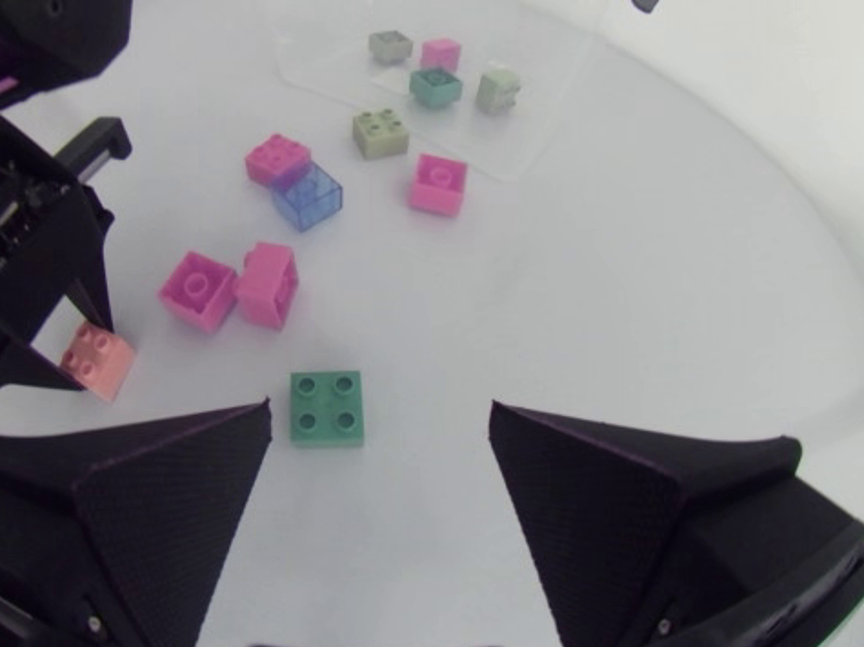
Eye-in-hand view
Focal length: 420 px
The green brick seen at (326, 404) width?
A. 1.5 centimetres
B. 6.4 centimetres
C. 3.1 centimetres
C. 3.1 centimetres
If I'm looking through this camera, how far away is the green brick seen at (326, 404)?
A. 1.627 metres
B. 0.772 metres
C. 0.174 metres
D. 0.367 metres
C. 0.174 metres
